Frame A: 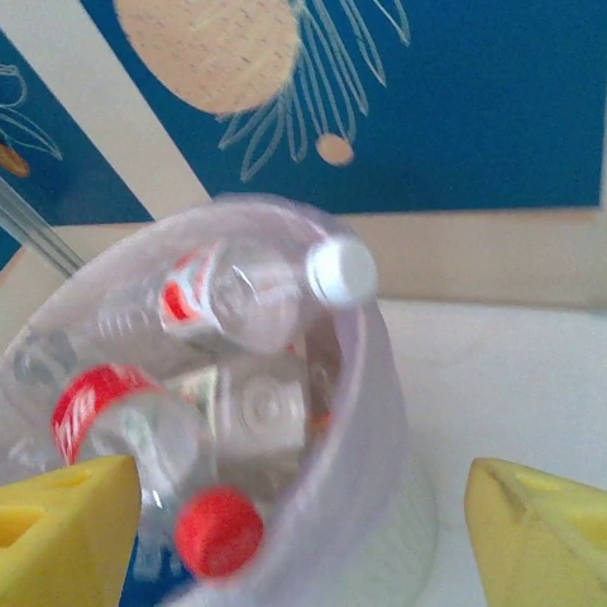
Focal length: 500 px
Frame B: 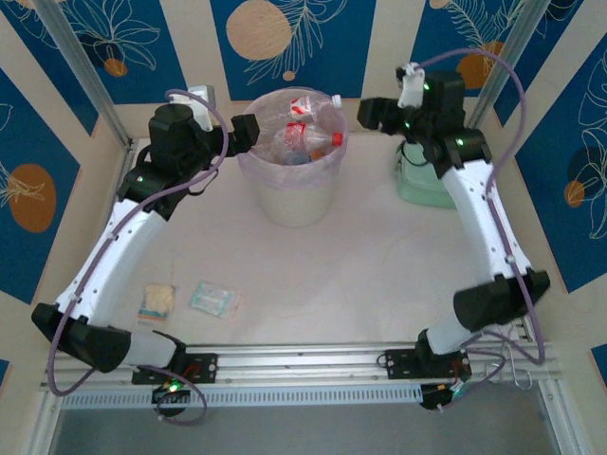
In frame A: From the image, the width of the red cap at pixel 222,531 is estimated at 3.1 cm.
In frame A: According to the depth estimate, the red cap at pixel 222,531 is 17.2 cm from the camera.
